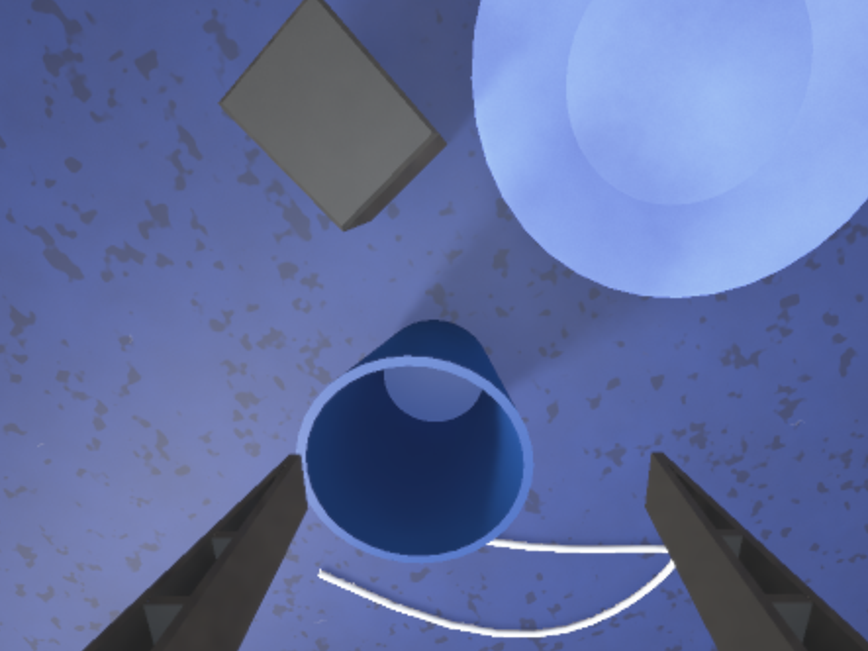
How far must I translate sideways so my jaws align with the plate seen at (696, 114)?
8.5 cm to the right, roughly.
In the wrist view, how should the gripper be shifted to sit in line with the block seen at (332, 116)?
It needs 4.3 cm to the left and 8.6 cm up.
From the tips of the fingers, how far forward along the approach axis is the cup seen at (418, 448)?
9.0 cm in the pointing direction.
